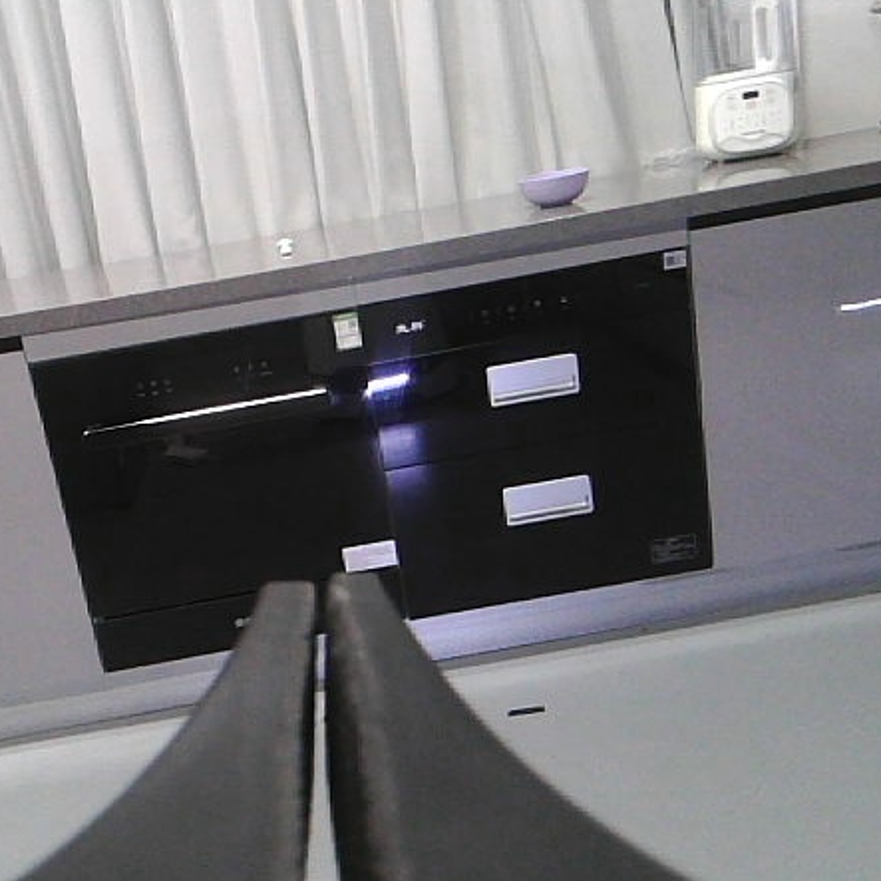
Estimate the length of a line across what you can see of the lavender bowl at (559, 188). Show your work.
Actual size ~ 10.9 cm
Edge pixels: (524, 193), (585, 185)
Apparent size = sqrt((585 - 524)**2 + (193 - 185)**2) = 62 px
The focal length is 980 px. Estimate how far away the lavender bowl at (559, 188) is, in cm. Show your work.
Distance = focal length * actual size / apparent size = 980 * 10.9 / 62 = 172.3 cm
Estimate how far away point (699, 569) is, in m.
1.87
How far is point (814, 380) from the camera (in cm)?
177.4
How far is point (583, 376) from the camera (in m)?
1.76
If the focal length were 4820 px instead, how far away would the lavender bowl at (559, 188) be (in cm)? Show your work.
Distance = focal length * actual size / apparent size = 4820 * 10.9 / 62 = 847.4 cm
